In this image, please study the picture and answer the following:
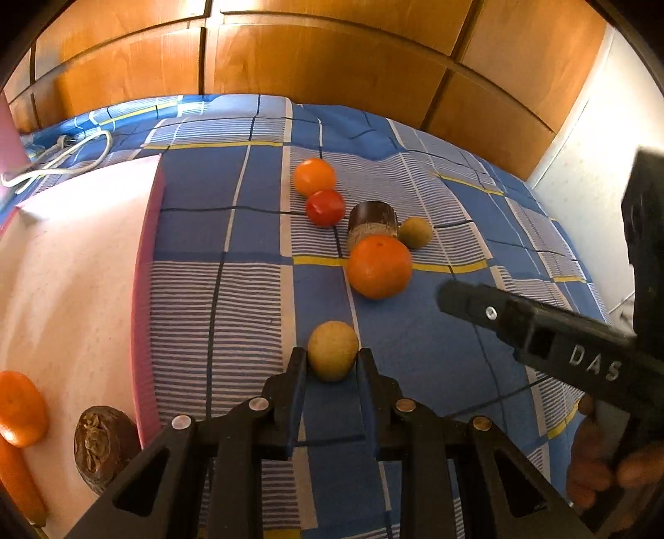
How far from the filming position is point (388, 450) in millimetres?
63

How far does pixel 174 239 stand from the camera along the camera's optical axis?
0.487 ft

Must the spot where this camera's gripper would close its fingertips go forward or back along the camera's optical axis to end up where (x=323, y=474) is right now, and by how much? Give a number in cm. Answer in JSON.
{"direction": "back", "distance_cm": 3.7}

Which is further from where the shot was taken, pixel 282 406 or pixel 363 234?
pixel 363 234

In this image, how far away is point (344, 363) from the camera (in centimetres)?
11.2

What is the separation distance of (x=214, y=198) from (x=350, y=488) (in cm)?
21.0

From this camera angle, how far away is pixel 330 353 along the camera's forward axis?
111 millimetres

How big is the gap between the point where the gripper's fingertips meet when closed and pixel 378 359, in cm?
2.8

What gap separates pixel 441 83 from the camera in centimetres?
30.1

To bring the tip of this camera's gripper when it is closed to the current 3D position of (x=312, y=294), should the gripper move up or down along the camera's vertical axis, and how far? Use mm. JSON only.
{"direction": "up", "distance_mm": 31}

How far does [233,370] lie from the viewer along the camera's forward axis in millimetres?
113

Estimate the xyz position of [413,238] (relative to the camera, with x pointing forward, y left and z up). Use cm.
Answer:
(18.6, -6.5, 3.9)

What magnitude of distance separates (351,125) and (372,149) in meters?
0.056

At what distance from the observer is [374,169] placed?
251 mm

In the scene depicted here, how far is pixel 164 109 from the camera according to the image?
0.834 feet

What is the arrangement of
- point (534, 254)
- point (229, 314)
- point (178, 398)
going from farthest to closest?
point (534, 254) → point (229, 314) → point (178, 398)

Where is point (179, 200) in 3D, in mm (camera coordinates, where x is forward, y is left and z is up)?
(169, 120, 70)

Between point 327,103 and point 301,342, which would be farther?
point 327,103

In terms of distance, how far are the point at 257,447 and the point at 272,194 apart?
182 millimetres

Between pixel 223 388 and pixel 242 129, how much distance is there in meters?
0.263

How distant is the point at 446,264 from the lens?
0.196 meters

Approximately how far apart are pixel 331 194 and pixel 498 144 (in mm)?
505

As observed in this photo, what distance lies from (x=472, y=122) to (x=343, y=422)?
54.3 centimetres

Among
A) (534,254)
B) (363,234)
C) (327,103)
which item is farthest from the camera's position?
(327,103)

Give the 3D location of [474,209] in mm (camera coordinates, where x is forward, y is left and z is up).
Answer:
(266, -177, 97)

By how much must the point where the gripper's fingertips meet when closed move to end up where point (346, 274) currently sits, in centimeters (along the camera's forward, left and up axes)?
(3.5, -1.1, 4.4)

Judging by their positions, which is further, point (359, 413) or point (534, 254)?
point (534, 254)
